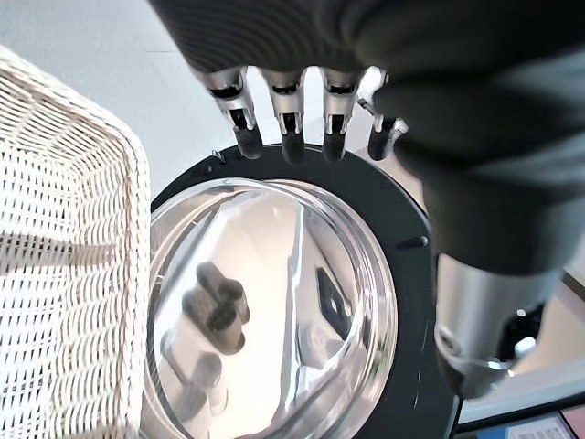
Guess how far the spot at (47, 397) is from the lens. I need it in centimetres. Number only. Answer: 22.9
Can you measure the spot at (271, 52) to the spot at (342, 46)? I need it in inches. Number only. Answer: 0.8
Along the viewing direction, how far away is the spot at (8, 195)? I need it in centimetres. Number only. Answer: 23.2
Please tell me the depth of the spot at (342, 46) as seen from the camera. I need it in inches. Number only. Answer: 2.5
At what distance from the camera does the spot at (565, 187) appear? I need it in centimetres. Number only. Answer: 5.1
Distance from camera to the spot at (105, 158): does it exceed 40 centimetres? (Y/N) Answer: N
